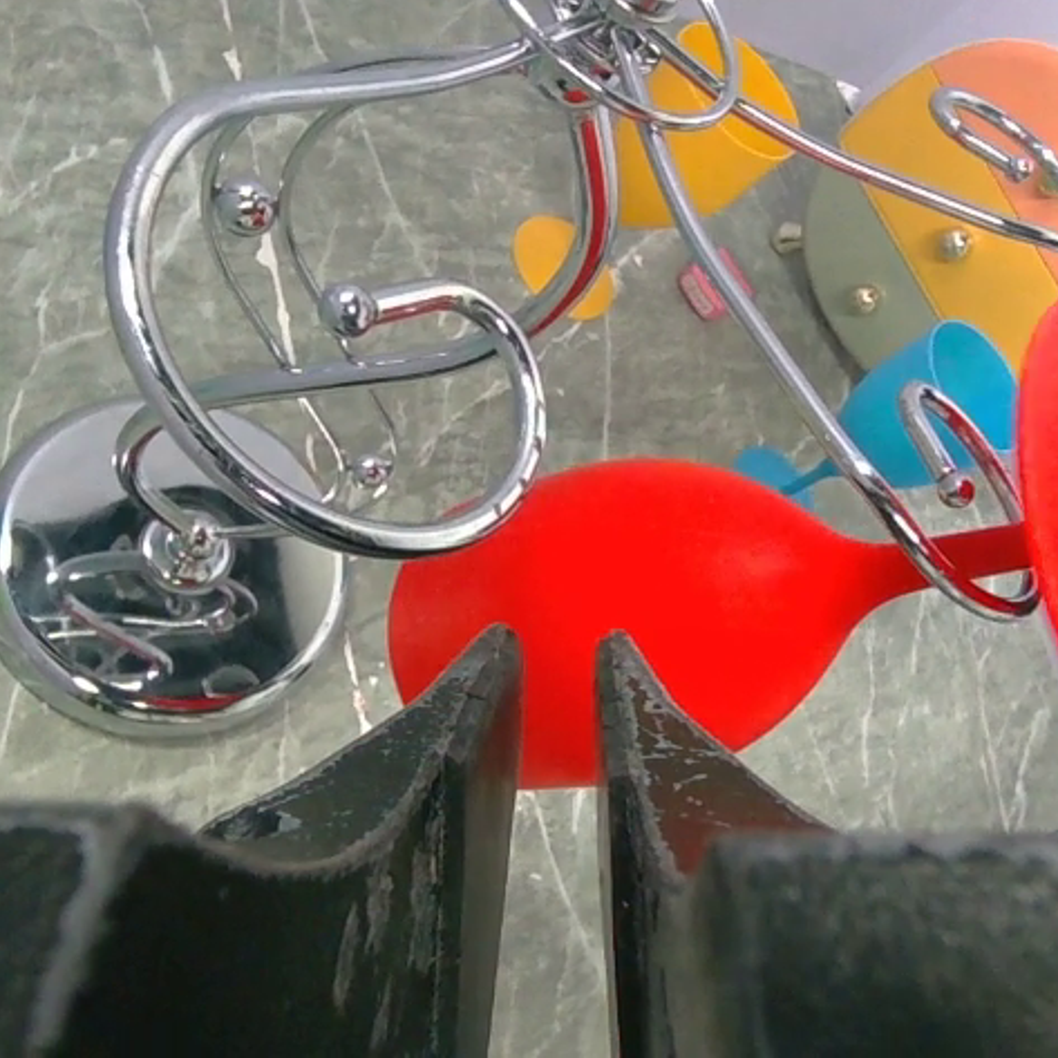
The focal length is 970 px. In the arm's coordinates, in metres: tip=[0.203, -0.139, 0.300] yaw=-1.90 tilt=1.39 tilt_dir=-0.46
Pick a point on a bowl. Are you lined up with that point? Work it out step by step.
Bowl: pixel (658, 591)
Spot straight below the gripper: (128, 850)
Gap right in the image ≈ 0.039 m
Gap up in the image ≈ 0.026 m
Image right, in the arm's axes = (cos(yaw), sin(yaw)) = (cos(-1.90), sin(-1.90)) = (-0.323, -0.946)
Image up, in the arm's axes = (-sin(yaw), cos(yaw)) = (0.946, -0.323)
Move = gap right × image right + gap up × image up = 0.039 × (-0.323, -0.946) + 0.026 × (0.946, -0.323) = (0.012, -0.045) m
New position = tip + move = (0.203, -0.139) + (0.012, -0.045) = (0.215, -0.184) m
Distance to move = √(0.012² + (-0.045)²) = 0.047 m
Lined up (within 0.02 m)? 0.047 ≥ 0.02, so no
